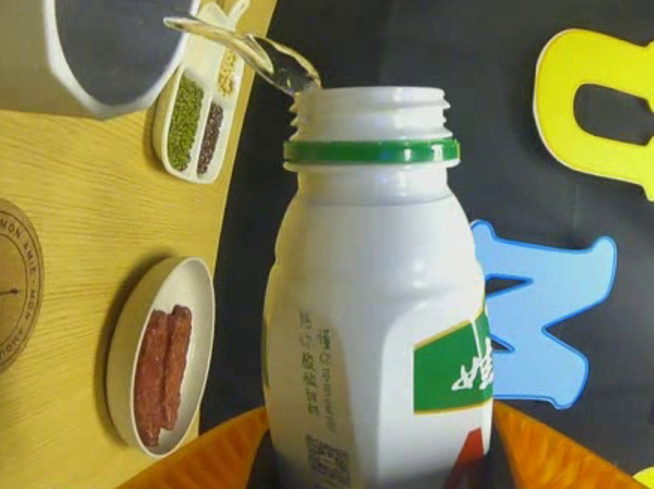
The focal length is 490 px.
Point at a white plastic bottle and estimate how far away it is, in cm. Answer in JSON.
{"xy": [374, 290], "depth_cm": 9.1}
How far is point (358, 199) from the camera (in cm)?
9.5
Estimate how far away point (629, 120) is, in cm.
82.8
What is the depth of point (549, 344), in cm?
78.4
